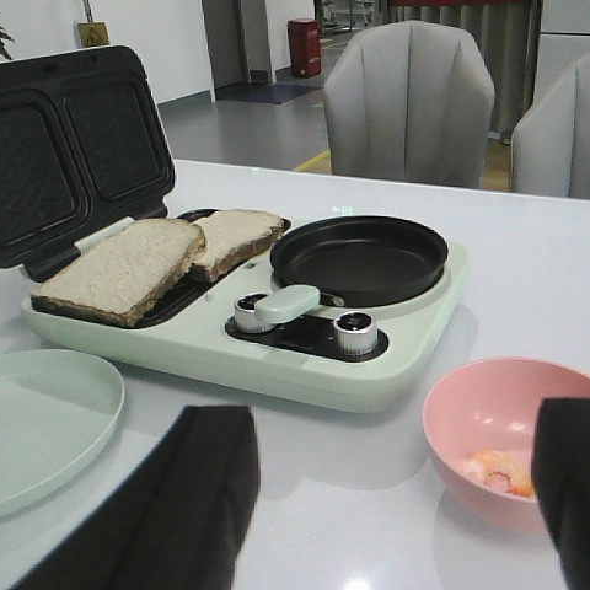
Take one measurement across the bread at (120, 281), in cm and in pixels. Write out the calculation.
Physical size ≈ 13.4 cm
Endpoints: (72, 316), (196, 226)
Size in pixels = √((196 − 72)² + (316 − 226)²) = 153 px
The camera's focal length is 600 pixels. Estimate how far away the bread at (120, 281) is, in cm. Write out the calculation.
Depth = focal length × physical size / size in pixels = 600 × 13.4 / 153 = 52.5 cm
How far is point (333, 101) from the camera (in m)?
1.74
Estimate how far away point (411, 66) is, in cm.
179.5
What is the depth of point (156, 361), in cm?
47.8
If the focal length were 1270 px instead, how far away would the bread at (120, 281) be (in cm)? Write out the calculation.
Depth = focal length × physical size / size in pixels = 1270 × 13.4 / 153 = 111.2 cm
